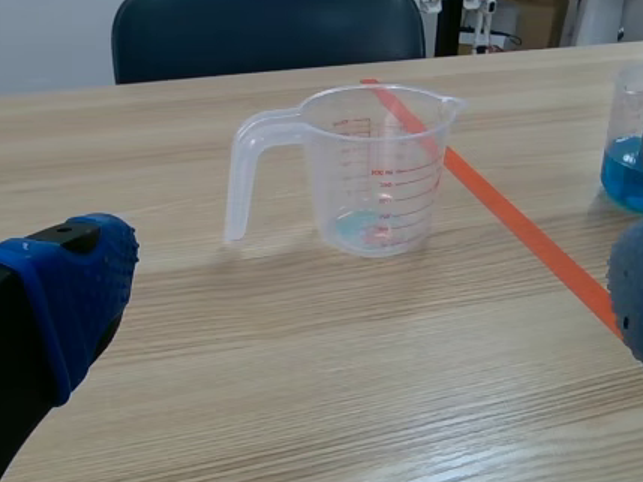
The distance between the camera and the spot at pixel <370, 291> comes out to 34.3 cm.
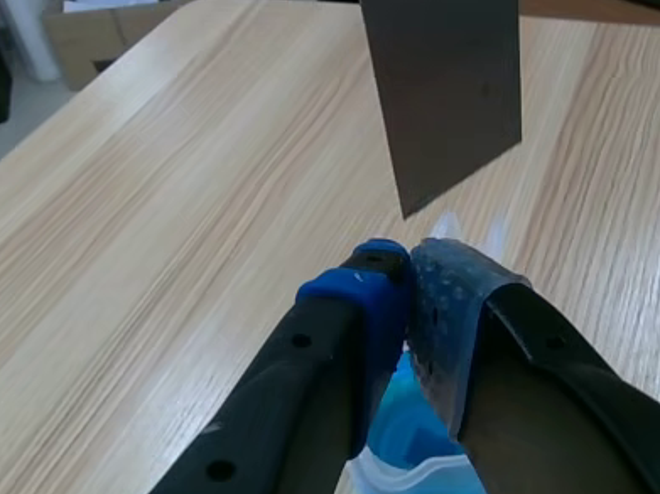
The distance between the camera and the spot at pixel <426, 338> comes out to 12.0 cm.
